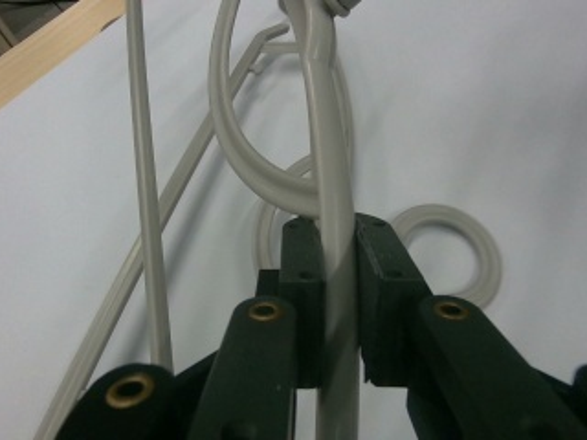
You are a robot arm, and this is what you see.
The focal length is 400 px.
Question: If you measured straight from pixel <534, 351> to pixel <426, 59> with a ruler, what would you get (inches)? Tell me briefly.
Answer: Straight-line distance, pixel <534, 351> to pixel <426, 59>: 8.9 in.

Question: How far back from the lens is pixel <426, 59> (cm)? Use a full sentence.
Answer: The depth of pixel <426, 59> is 31.3 cm.

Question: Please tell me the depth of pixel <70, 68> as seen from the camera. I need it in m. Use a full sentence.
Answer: Measured from the camera, pixel <70, 68> is 0.338 m away.

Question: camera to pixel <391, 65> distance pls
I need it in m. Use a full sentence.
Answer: In camera coordinates, pixel <391, 65> has a depth of 0.313 m.

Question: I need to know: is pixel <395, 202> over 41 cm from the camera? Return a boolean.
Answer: False

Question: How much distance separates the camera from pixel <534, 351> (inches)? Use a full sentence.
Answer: From the lens, pixel <534, 351> is about 7.7 in away.

